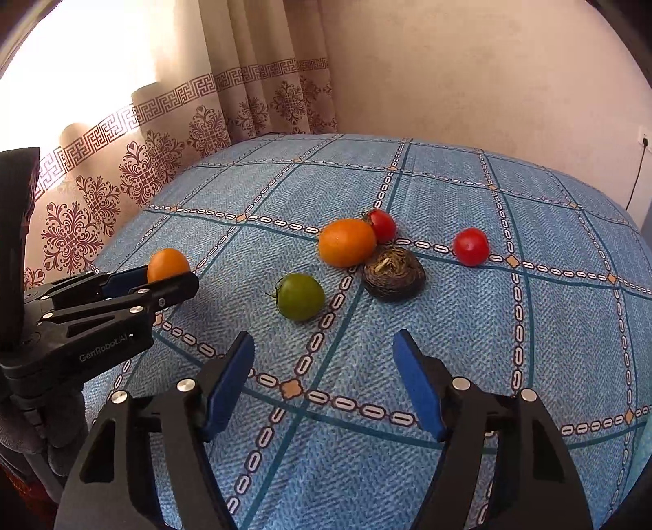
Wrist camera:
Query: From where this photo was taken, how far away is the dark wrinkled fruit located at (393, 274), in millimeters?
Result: 149 mm
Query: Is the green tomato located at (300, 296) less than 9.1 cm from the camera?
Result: nope
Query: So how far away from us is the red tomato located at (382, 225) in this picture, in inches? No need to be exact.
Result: 7 in
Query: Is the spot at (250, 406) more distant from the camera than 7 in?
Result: nope
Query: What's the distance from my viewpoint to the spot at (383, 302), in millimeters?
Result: 159 mm
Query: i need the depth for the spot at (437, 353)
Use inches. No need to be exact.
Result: 5 in
